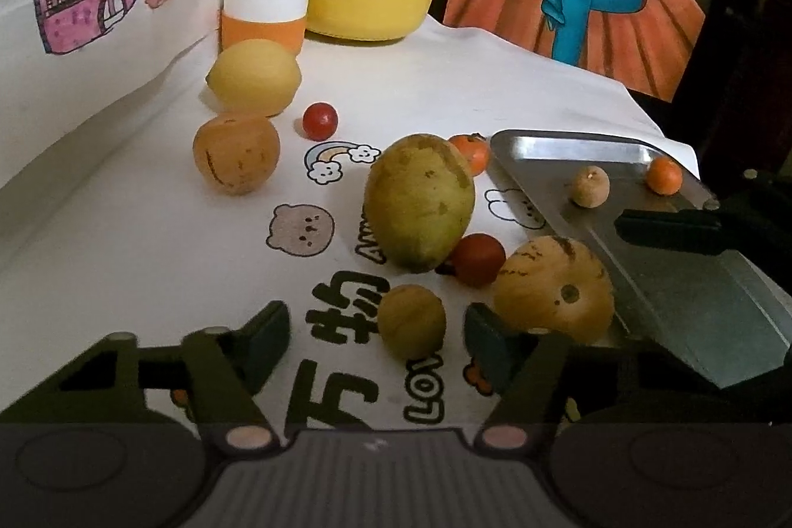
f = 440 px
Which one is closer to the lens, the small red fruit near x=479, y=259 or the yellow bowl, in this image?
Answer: the small red fruit
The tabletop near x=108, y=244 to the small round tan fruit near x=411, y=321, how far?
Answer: about 14.5 centimeters
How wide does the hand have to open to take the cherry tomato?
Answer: about 2.4 centimeters
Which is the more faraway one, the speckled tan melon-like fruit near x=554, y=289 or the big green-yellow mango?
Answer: the big green-yellow mango
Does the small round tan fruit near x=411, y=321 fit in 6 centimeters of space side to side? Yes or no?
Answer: yes
